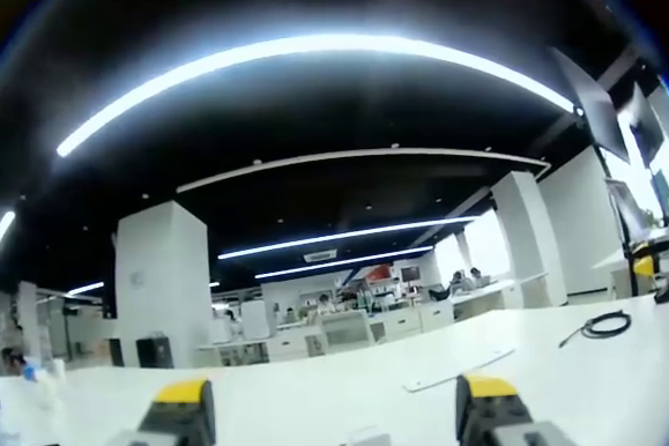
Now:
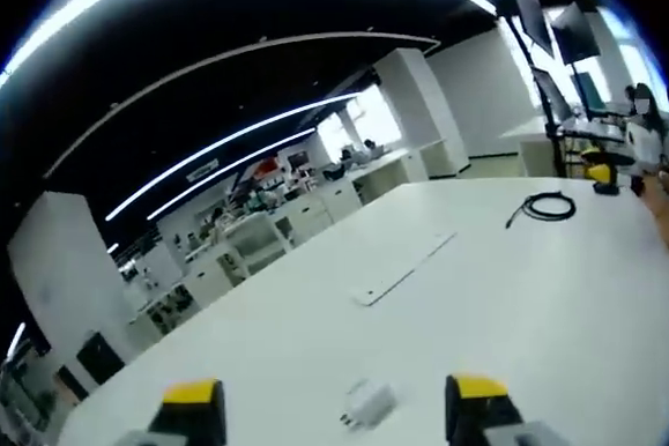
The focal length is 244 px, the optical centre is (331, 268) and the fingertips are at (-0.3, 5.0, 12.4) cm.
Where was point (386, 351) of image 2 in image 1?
[407, 421]
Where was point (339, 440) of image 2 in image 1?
out of view
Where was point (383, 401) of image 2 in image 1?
[382, 444]
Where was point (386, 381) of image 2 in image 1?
[391, 433]
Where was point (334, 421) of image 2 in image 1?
out of view
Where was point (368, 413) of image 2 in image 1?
out of view
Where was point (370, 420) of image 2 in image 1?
out of view
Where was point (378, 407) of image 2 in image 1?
out of view
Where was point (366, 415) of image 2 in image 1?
out of view
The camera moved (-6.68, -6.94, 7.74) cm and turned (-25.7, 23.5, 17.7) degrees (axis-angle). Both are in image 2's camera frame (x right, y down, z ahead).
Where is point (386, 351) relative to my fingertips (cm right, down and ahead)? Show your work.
Same point in image 1: (407, 421)
Lens distortion: too large to triangulate
Depth by eye ~ 33.0 cm
Right of the camera ~ 7.9 cm
Down from the camera ~ 12.0 cm
From the fingertips = (right, down, depth) - fingertips = (7.9, 12.0, 33.0) - (-0.3, 5.0, 12.4) = (8.2, 7.0, 20.6) cm
Between the fingers? no
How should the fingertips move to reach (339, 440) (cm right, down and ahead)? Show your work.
Same point in image 1: out of view, so can't triangulate
Depth by eye ~ 23.4 cm
Right of the camera ~ 0.9 cm
Down from the camera ~ 20.2 cm
From the fingertips = (right, down, depth) - fingertips = (0.9, 20.2, 23.4) - (-0.3, 5.0, 12.4) = (1.2, 15.2, 11.0) cm
Between the fingers? no
